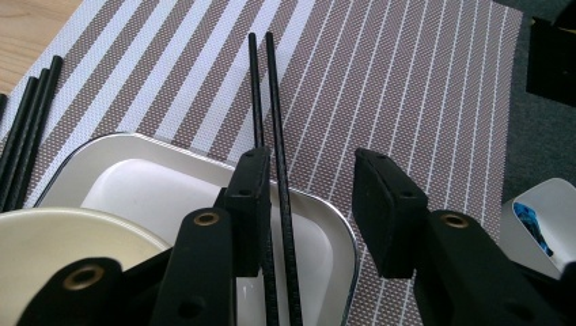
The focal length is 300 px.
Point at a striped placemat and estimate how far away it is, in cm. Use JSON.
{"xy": [394, 65], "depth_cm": 19.4}
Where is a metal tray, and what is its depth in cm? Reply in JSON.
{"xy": [131, 177], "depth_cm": 16.1}
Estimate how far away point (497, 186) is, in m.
0.178
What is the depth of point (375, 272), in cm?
15.1
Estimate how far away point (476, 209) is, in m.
0.169
